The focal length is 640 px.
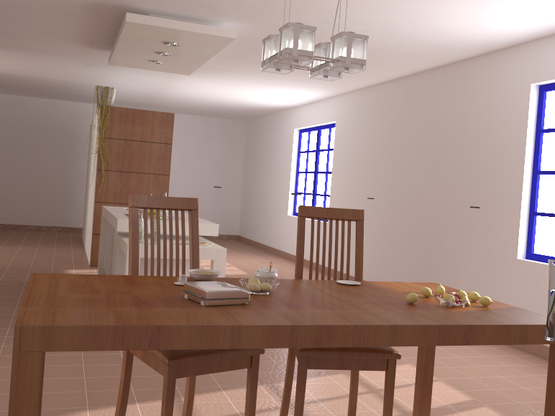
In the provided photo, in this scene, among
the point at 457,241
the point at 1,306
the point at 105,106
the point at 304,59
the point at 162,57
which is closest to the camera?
the point at 304,59

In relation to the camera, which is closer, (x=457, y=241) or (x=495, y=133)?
(x=495, y=133)

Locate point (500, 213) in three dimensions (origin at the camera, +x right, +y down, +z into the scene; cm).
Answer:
(190, 5, 540)

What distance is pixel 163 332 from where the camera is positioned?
1749 mm

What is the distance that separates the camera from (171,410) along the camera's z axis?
2387 mm

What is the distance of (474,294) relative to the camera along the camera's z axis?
2.54 metres

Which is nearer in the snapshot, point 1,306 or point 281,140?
point 1,306

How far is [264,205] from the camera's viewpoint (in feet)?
38.8

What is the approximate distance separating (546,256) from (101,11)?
4.13 meters

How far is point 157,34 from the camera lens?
541 centimetres

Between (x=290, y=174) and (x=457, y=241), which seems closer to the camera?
(x=457, y=241)

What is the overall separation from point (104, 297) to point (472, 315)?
1262 millimetres

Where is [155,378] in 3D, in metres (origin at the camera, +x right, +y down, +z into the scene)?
(-0.69, 0.97, 3.67)

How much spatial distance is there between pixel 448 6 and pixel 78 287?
3343 mm

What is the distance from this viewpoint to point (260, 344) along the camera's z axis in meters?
1.84

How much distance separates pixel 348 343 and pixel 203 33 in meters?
3.87

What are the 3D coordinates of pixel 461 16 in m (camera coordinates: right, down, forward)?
(1.35, -1.41, 4.63)

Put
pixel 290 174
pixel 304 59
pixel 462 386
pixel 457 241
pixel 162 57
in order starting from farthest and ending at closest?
pixel 290 174, pixel 162 57, pixel 457 241, pixel 462 386, pixel 304 59

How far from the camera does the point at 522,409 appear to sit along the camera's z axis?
356 centimetres

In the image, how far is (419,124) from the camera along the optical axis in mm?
6748

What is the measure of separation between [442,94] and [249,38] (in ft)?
6.64

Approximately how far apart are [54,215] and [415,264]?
800 centimetres

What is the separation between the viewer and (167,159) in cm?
819
